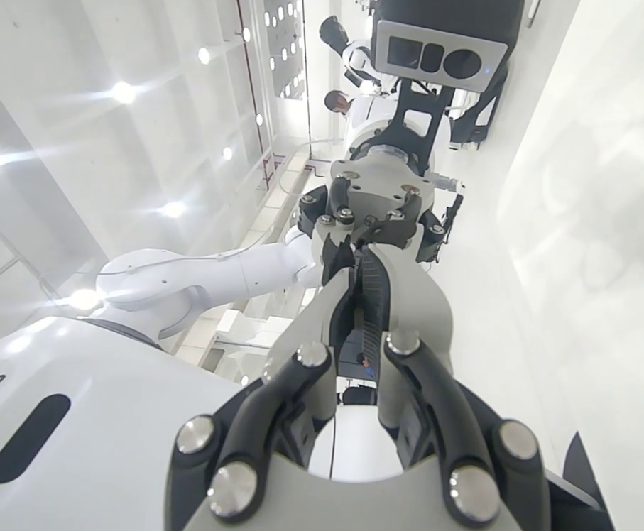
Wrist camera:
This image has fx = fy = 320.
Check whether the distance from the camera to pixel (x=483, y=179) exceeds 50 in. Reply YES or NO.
YES
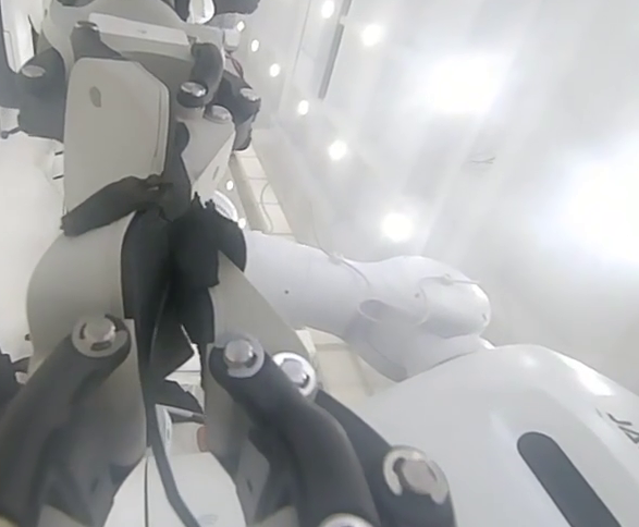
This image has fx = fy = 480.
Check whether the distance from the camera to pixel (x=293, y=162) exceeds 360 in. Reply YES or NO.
NO
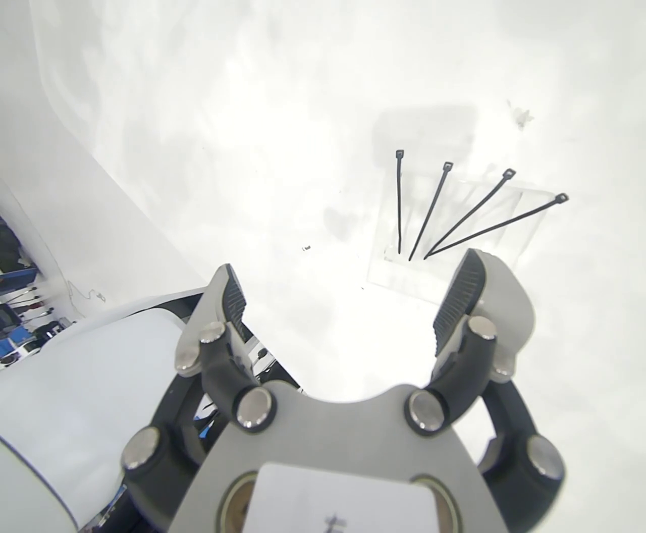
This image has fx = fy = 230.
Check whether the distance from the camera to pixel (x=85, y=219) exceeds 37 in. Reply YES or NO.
YES
